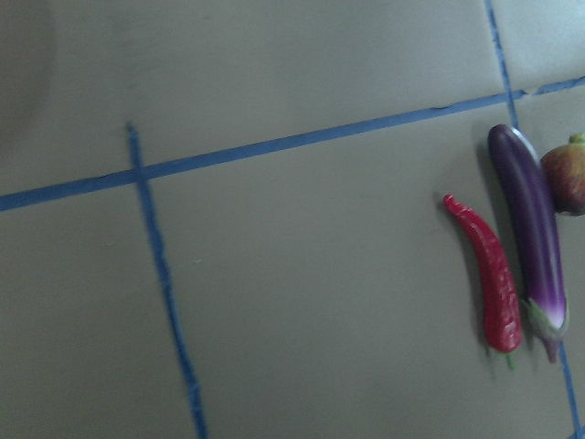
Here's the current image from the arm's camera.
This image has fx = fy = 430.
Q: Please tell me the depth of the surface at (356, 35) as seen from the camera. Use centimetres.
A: approximately 39.7 centimetres
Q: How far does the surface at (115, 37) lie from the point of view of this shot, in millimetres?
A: approximately 313 millimetres
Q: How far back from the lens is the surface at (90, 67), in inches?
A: approximately 12.0 inches
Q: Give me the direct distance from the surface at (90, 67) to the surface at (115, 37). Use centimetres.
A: approximately 3.0 centimetres
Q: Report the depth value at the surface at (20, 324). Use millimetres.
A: approximately 281 millimetres
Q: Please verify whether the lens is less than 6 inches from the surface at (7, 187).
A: no
